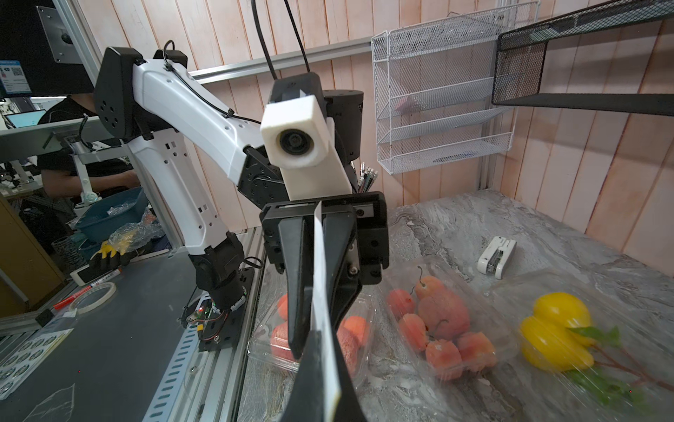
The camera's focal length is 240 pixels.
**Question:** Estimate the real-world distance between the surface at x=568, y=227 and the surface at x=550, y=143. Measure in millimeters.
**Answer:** 190mm

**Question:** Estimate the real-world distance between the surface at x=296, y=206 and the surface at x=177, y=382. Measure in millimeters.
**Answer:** 391mm

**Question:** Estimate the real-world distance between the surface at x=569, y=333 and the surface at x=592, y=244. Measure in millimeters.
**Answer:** 315mm

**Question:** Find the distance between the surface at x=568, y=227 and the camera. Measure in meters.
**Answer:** 0.528m

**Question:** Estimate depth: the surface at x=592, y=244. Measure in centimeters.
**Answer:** 47.2cm

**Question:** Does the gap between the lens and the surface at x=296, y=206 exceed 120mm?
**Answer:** yes

